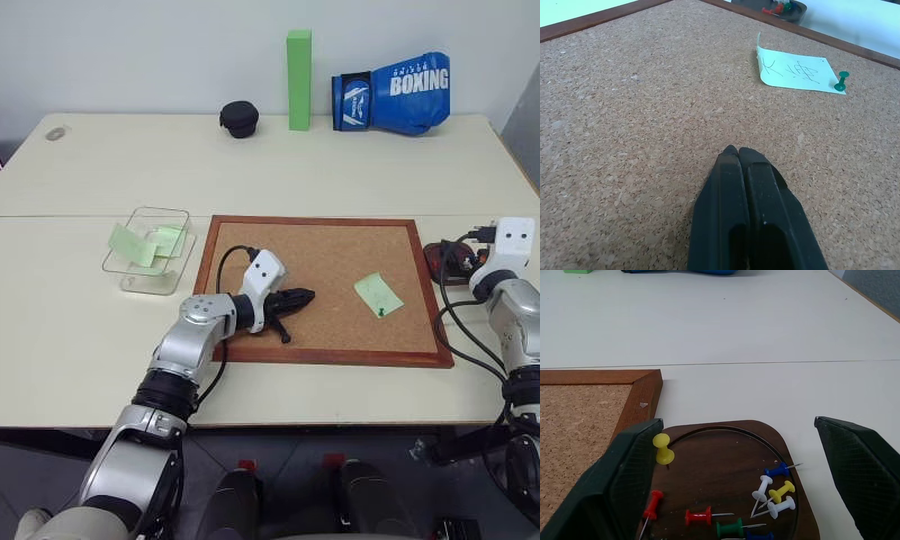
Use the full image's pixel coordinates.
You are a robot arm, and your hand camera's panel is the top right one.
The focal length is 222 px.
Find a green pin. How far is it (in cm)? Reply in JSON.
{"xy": [842, 82], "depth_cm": 15.9}
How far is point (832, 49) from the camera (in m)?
0.208
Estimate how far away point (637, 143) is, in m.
0.105
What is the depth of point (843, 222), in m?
0.092
